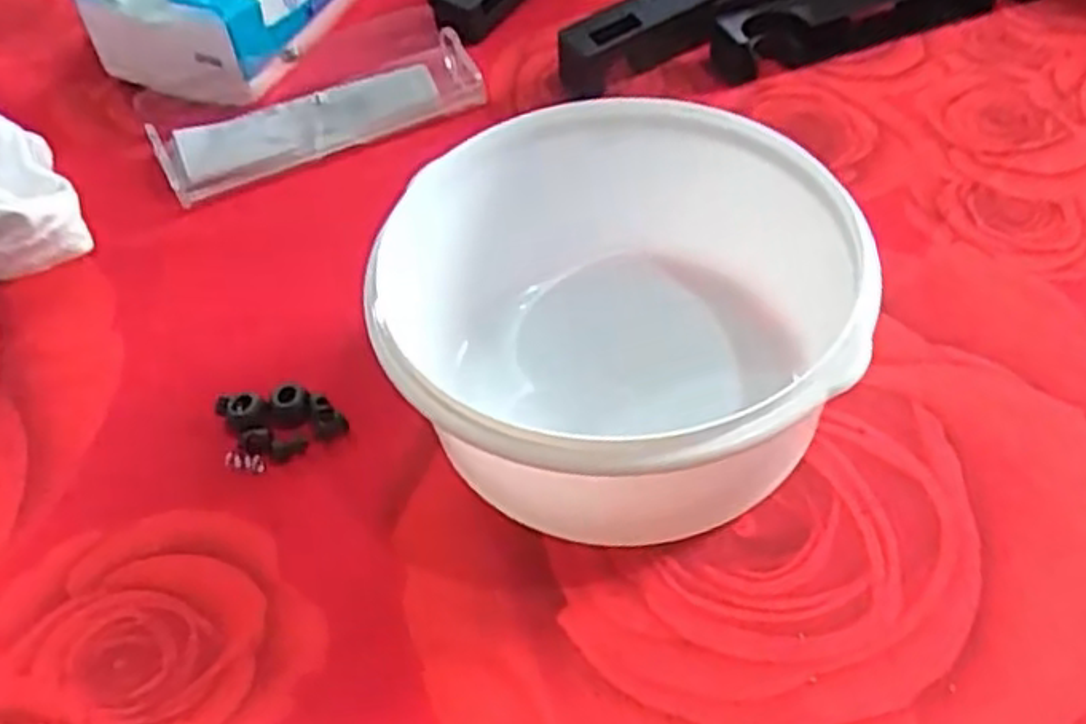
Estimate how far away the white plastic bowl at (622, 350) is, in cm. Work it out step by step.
Edge pixels: (363, 313), (880, 313)
Actual size ≈ 18.3 cm
Size in the image = 880 − 363 = 517 px
Focal length ≈ 960 px
Depth = focal length × actual size ÷ size in the image = 960 × 18.3 ÷ 517 = 34.0 cm
